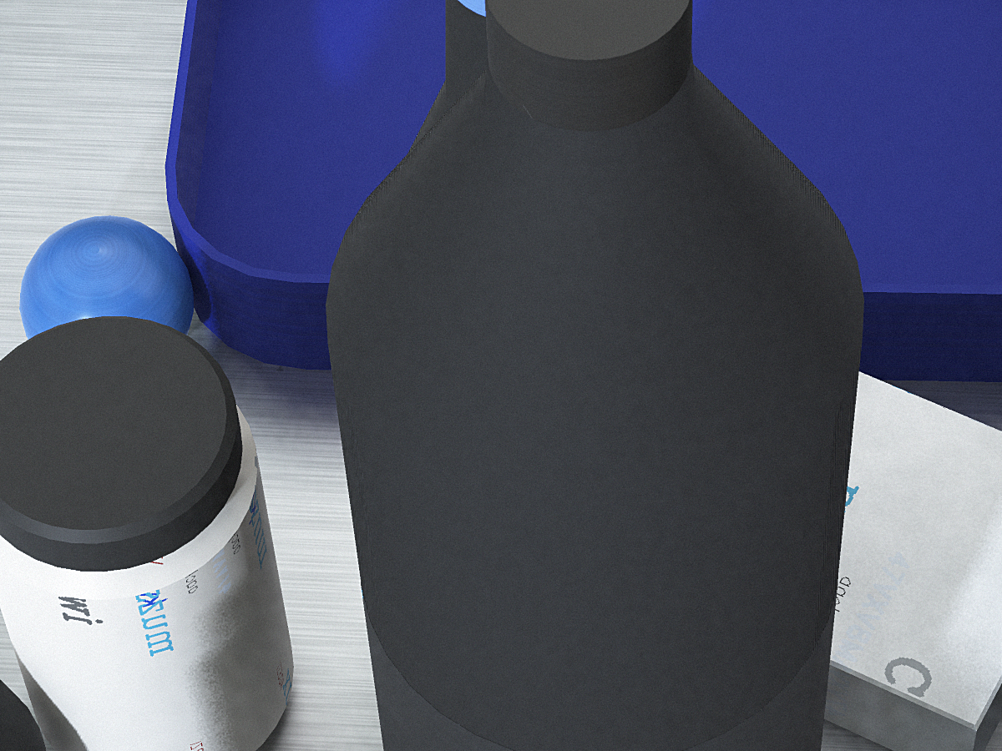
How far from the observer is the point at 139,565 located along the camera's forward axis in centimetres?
64.9

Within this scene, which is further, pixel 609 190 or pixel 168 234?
pixel 168 234

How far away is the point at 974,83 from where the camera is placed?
0.84 meters

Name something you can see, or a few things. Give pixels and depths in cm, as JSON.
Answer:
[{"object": "ball", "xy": [105, 276], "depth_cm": 76.4}]

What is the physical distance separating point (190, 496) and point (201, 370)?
3.1cm

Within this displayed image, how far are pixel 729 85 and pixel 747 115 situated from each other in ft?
0.04

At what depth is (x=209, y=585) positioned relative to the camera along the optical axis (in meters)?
0.66

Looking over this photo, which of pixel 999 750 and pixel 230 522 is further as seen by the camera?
pixel 999 750

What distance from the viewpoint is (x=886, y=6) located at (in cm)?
85.4

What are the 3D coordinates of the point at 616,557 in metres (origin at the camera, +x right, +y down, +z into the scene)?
(0.018, 0.029, 0.500)

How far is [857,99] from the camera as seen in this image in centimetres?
83.6

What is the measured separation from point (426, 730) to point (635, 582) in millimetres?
83

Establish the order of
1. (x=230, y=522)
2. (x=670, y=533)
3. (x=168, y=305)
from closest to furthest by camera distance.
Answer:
(x=670, y=533) → (x=230, y=522) → (x=168, y=305)

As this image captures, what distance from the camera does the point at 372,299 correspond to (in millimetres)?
502

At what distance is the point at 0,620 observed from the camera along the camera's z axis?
0.76m

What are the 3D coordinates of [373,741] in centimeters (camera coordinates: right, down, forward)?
(-3.0, 8.5, 73.6)

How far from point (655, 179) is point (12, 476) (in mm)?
222

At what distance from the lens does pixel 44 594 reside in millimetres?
656
